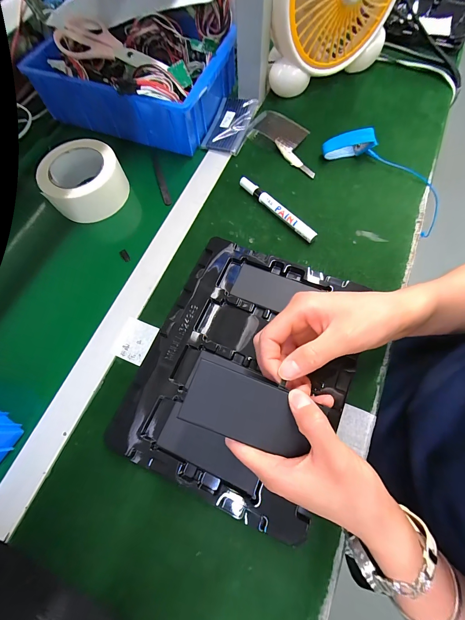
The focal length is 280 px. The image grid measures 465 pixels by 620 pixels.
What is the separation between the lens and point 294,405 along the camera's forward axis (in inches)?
8.29

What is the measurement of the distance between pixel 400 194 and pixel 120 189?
407mm

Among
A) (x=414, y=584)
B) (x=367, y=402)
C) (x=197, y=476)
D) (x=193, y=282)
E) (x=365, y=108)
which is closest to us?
(x=414, y=584)

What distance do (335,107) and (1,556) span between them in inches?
29.07

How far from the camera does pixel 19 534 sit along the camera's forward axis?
27.4 cm

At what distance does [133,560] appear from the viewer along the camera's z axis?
26.3cm

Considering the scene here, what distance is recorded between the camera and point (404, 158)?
1.619 feet

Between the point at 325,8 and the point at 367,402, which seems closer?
the point at 367,402

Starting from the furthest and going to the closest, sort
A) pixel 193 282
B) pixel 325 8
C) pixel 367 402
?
1. pixel 325 8
2. pixel 193 282
3. pixel 367 402

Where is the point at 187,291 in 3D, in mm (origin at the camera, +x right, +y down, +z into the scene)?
(-56, -23, 351)

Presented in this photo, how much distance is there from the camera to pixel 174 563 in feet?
0.865

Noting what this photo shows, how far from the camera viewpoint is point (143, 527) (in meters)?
0.274

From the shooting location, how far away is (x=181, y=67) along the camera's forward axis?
1.332ft

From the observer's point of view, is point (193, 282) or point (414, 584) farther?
point (193, 282)

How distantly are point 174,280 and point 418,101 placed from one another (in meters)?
0.510

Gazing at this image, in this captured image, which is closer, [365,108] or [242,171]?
[242,171]

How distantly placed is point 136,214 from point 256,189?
218 mm

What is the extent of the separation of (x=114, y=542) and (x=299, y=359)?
0.831ft

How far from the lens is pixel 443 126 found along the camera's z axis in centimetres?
45.8

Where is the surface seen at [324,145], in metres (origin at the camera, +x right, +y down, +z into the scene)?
(0.139, -0.247, 0.422)

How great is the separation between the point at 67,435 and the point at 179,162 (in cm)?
42.1

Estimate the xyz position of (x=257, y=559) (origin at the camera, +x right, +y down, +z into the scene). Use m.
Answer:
(0.024, 0.233, 0.262)

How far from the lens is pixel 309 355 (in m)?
0.214
